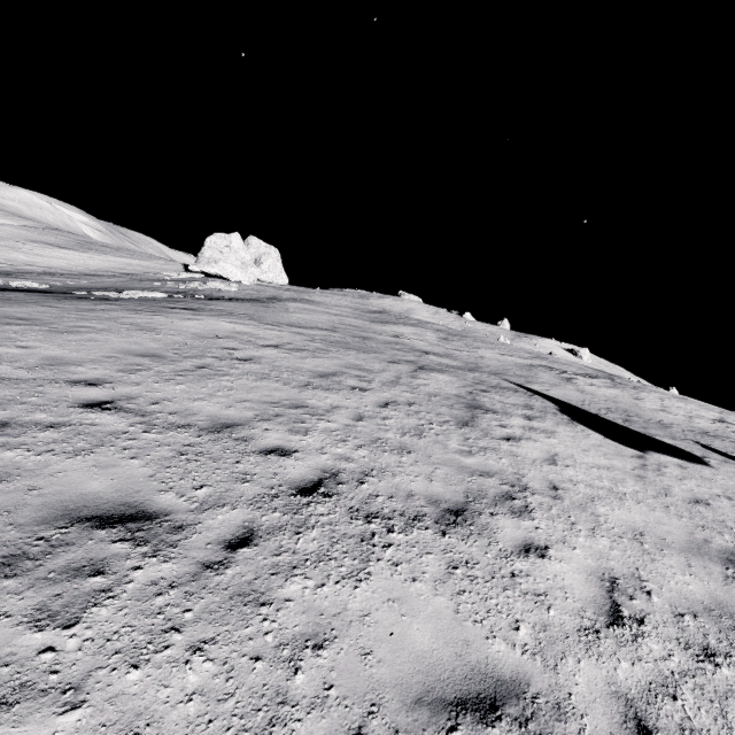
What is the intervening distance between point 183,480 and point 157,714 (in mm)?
2752

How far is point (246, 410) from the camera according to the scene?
732 centimetres

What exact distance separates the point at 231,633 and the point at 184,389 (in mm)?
5463

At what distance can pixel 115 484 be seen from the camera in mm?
4617

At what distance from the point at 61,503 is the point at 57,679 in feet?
6.82

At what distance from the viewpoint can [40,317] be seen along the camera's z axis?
10.4 metres

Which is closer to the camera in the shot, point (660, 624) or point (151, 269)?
point (660, 624)

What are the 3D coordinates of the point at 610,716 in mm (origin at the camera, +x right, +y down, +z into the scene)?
(2169, 3112, 3281)

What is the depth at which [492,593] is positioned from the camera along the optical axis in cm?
431

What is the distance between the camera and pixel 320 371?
425 inches

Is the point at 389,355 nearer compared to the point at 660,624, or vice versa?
the point at 660,624

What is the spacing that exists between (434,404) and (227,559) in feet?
23.9

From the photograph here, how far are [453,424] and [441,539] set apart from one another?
14.5ft

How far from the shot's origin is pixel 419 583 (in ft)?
13.8

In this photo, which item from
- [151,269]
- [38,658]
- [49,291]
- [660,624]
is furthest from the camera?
[151,269]

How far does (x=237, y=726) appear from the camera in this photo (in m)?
2.60

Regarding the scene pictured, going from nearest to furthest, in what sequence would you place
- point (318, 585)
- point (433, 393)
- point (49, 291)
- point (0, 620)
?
point (0, 620) < point (318, 585) < point (433, 393) < point (49, 291)

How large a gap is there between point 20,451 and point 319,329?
13.0 metres

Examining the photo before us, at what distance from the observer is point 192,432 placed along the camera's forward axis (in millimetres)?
6137

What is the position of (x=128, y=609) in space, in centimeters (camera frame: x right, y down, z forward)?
(-208, 210, 320)

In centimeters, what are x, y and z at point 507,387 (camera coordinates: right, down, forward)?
(564, 81, 1484)

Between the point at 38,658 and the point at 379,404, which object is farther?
the point at 379,404

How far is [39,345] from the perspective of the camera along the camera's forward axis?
8.24 metres
